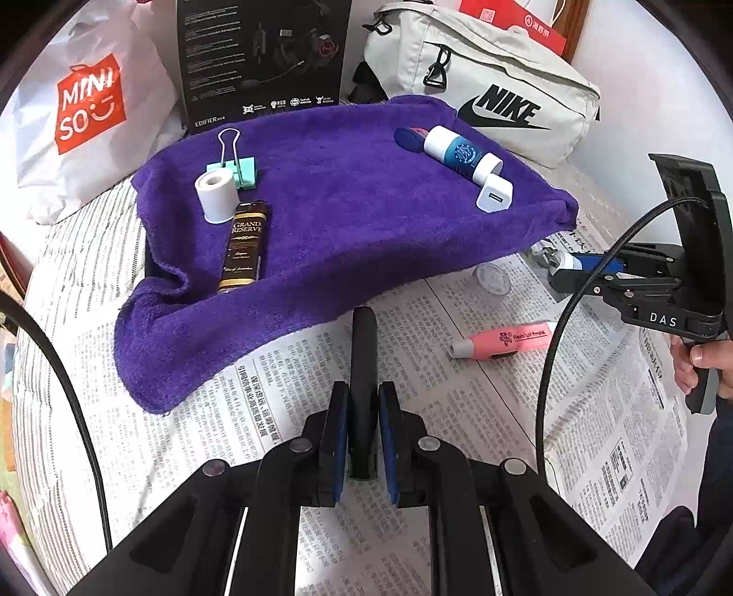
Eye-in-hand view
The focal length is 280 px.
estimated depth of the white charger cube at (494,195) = 201 millimetres
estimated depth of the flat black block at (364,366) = 119 millimetres
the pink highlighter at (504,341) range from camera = 145 millimetres
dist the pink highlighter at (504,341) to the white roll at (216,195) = 201 millimetres
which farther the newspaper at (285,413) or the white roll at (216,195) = the white roll
